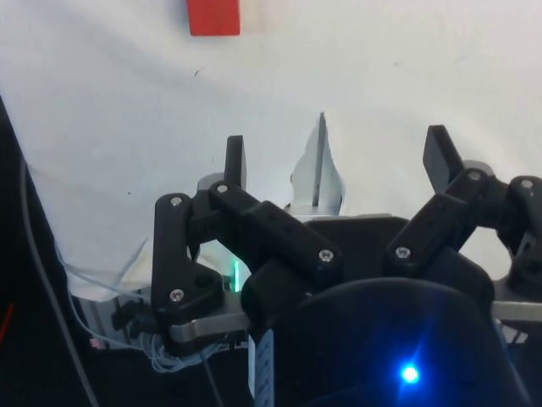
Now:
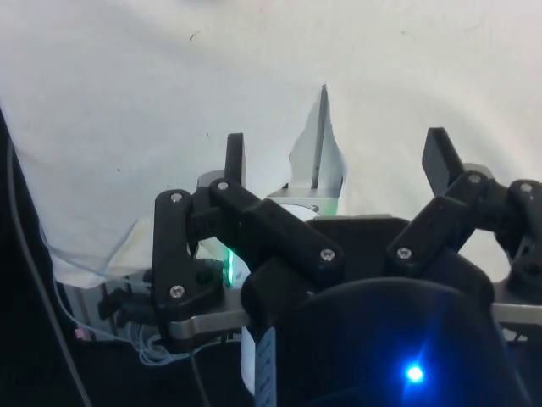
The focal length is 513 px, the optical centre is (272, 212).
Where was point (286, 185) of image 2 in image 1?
[288, 205]
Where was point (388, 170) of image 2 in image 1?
[385, 188]
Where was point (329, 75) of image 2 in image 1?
[327, 103]
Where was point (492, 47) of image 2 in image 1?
[482, 74]
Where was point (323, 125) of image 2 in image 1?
[322, 149]
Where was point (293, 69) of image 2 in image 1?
[292, 98]
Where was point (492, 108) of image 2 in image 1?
[484, 129]
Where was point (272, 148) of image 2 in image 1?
[274, 170]
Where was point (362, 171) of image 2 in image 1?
[361, 190]
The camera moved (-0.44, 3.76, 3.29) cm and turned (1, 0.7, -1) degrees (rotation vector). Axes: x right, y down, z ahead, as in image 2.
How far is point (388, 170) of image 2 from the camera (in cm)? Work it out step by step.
Match in image 1: (385, 188)
Lens distortion: small
With the camera's turn undone = (385, 188) rotated by (-1, -0.7, 1) degrees = (379, 199)
Shift in y = 199 - 170 = 29 px
Pixels from centre = 199 - 212 = -13 px
Depth = (focal length · move down - pixels from centre · move ahead) / shift = (513 · 3.76 - (-13) · 3.29) / 29 = (1928.88 - (-42.77)) / 29 = 1971.65 / 29 = 68.0 cm
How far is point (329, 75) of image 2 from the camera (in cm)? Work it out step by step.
Match in image 1: (327, 103)
Lens distortion: small
With the camera's turn undone = (327, 103) rotated by (-1, -0.7, 1) degrees = (322, 113)
Shift in y = 113 - 75 = 38 px
Pixels from centre = 113 - 212 = -99 px
Depth = (focal length · move down - pixels from centre · move ahead) / shift = (513 · 3.76 - (-99) · 3.29) / 38 = (1928.88 - (-325.71)) / 38 = 2254.59 / 38 = 59.3 cm
